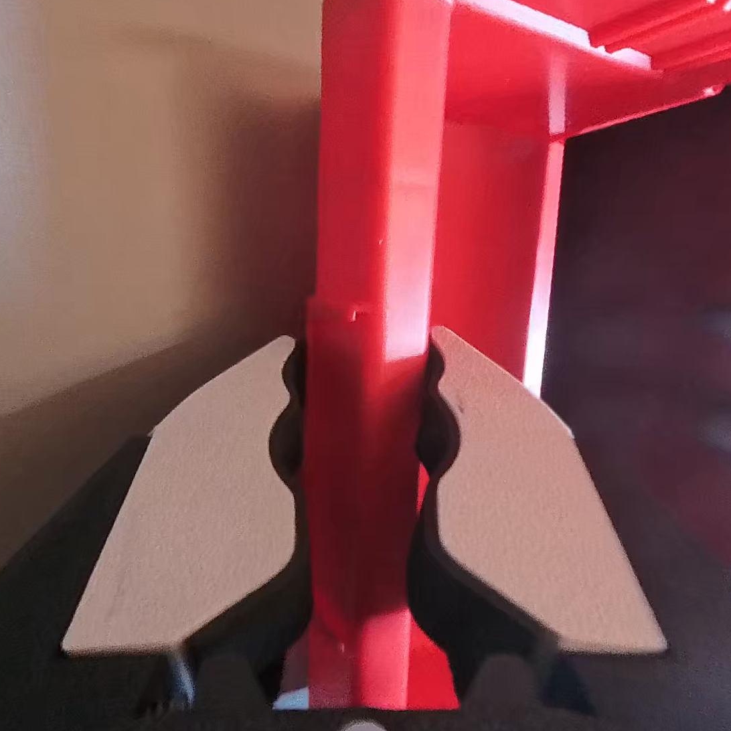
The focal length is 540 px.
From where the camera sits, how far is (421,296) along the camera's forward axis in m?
0.11

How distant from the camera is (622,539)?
75 millimetres

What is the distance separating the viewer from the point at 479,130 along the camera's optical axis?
0.551ft

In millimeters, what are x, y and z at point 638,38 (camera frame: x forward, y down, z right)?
(120, -71, 60)

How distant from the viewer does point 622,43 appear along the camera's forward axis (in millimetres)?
122

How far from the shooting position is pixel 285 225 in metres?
0.15

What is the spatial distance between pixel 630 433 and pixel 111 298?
0.16m

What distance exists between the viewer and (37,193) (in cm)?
11.9

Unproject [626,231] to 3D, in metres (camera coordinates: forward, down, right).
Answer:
(0.168, -0.041, 0.081)

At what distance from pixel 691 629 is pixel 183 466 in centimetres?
7.4

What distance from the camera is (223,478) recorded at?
8.5 centimetres

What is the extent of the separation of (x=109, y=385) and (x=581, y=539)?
0.364 ft

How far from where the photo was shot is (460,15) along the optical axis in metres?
0.11

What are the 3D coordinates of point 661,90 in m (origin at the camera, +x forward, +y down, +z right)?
(0.147, -0.074, 0.080)

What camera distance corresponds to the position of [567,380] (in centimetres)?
19.0
